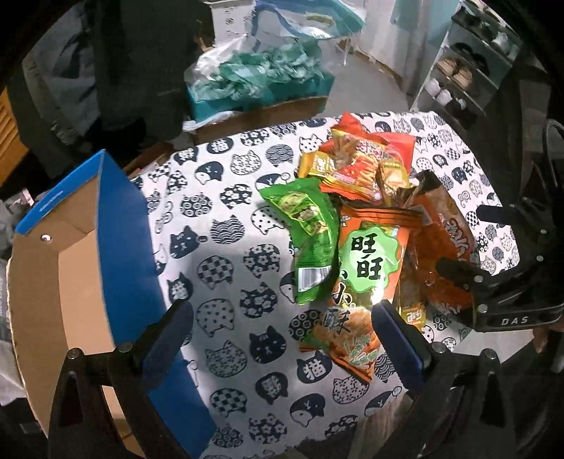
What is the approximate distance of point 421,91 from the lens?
2.676 ft

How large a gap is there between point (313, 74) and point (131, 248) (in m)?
0.471

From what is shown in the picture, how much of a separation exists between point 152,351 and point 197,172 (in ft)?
0.828

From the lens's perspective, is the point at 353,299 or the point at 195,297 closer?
the point at 353,299

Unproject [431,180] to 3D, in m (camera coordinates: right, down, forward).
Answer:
(0.123, -0.046, 0.140)

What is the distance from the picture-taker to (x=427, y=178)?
141 mm

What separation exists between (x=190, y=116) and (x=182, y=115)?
34 mm

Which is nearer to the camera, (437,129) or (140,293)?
(140,293)

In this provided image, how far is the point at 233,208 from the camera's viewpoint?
0.259 meters

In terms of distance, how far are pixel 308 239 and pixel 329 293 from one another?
59 mm

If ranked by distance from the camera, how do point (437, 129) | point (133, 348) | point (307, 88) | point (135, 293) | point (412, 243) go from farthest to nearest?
point (307, 88)
point (437, 129)
point (412, 243)
point (135, 293)
point (133, 348)

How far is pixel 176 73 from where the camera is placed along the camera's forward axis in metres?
0.280

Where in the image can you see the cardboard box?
[70,268]

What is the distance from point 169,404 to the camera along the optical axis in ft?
0.391

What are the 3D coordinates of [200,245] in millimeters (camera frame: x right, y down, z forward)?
(-89, 8, 227)

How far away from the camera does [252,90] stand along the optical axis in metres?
0.320

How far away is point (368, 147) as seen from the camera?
217 millimetres

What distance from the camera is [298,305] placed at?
0.748 feet
